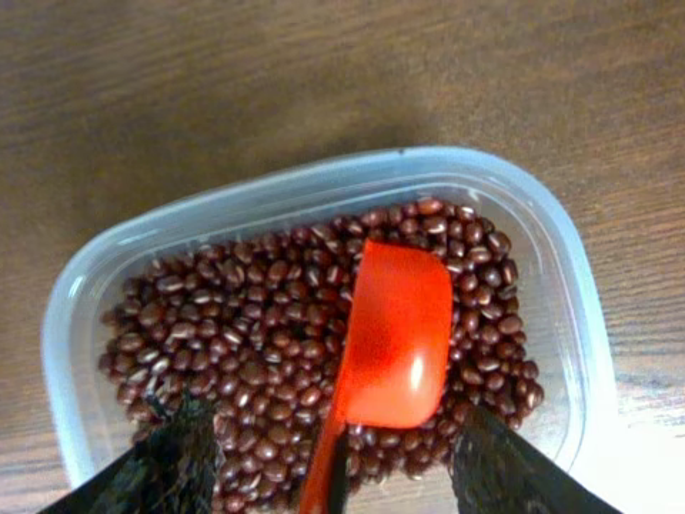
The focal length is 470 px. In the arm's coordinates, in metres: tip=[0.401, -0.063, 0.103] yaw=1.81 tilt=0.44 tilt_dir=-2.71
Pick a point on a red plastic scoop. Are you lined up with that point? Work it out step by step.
Red plastic scoop: pixel (397, 340)
Going straight down, the gripper lands at: (352, 381)
Error right in the picture ~ 0.012 m
Error up in the picture ~ 0.011 m
Picture right, in the arm's axes = (cos(yaw), sin(yaw)) = (cos(1.81), sin(1.81)) = (-0.237, 0.972)
Picture up, in the arm's axes = (-sin(yaw), cos(yaw)) = (-0.972, -0.237)
Move = error right * picture right + error up * picture up = 0.012 * (-0.237, 0.972) + 0.011 * (-0.972, -0.237) = (-0.014, 0.009) m
New position = tip + move = (0.401, -0.063) + (-0.014, 0.009) = (0.387, -0.054) m
Distance to move = sqrt((-0.014)**2 + 0.009**2) = 0.017 m
Lined up (within 0.02 m)? 0.017 < 0.02, so yes
